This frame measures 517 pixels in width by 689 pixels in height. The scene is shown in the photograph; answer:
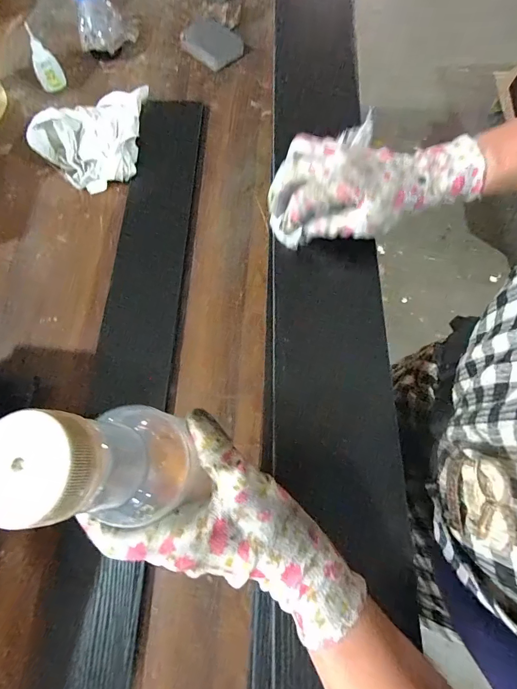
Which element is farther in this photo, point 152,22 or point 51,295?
point 152,22

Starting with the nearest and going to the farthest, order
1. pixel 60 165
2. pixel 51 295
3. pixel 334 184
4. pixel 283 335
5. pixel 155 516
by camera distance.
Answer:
pixel 155 516 → pixel 334 184 → pixel 283 335 → pixel 51 295 → pixel 60 165

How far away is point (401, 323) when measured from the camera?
1.348m

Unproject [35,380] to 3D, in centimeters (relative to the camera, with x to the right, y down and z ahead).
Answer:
(-27.7, 4.5, 42.8)

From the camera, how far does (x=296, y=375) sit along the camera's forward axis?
1.352ft

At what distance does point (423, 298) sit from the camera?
1.349 metres

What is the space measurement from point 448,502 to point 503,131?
29.0 cm

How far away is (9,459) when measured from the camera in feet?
0.387

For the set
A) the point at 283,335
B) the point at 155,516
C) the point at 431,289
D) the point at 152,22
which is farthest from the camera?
the point at 431,289

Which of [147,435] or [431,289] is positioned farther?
[431,289]

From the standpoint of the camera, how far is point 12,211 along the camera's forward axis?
0.522 metres

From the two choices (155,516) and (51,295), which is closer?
(155,516)

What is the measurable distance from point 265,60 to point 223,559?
767mm

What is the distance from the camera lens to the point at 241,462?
21.2 centimetres

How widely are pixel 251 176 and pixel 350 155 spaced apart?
0.300 metres

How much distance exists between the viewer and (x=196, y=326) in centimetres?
48.0

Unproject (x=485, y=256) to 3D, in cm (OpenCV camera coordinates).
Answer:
(82.6, -32.3, 136.1)

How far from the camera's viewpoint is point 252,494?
200 millimetres

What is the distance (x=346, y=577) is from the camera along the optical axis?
212 millimetres

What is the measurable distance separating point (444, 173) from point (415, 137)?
150.0 cm

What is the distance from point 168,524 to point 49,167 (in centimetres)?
57.7

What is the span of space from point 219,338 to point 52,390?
0.216m

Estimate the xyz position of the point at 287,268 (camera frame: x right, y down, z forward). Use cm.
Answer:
(3.3, -8.9, 42.0)
